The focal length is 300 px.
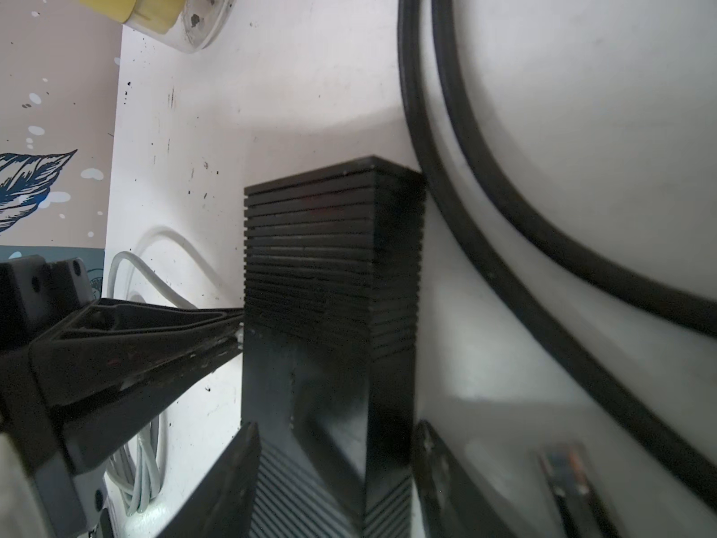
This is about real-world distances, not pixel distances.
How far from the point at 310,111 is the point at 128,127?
344 millimetres

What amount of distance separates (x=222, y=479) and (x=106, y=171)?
56.6 centimetres

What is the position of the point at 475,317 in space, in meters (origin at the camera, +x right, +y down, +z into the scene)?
(0.033, 0.013, 0.089)

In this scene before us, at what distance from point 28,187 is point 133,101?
0.752 ft

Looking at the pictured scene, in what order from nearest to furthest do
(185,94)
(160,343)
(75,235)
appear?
(160,343) → (185,94) → (75,235)

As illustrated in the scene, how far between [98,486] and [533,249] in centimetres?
17.7

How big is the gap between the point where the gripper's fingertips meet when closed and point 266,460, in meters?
0.03

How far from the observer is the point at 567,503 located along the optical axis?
0.07 m

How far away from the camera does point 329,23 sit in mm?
126

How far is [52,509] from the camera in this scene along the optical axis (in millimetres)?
99

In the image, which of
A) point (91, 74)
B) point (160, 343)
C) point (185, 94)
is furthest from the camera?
point (91, 74)

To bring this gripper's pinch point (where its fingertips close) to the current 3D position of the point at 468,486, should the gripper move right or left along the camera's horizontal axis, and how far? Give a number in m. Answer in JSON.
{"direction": "right", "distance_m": 0.032}

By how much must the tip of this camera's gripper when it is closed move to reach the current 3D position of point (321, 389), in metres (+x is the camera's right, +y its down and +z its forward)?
(-0.003, -0.016, -0.004)

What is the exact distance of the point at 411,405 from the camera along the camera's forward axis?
3.70 inches

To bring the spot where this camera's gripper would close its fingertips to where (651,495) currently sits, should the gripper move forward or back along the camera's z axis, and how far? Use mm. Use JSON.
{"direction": "back", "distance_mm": 28}

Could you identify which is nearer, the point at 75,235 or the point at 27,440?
the point at 27,440

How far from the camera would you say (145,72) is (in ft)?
0.99

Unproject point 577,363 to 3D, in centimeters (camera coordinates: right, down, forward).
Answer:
(4.9, 2.0, 7.2)

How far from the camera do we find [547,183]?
0.08 m

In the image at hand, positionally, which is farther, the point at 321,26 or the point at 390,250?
the point at 321,26

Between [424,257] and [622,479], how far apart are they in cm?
6.5

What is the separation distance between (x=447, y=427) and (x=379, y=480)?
0.082 ft

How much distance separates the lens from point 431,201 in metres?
0.10

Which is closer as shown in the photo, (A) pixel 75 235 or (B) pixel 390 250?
(B) pixel 390 250

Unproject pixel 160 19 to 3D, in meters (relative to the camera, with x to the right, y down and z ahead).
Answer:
(-0.121, -0.142, 0.173)

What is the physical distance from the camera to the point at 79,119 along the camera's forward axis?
1.346ft

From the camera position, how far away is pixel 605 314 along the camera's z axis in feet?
0.23
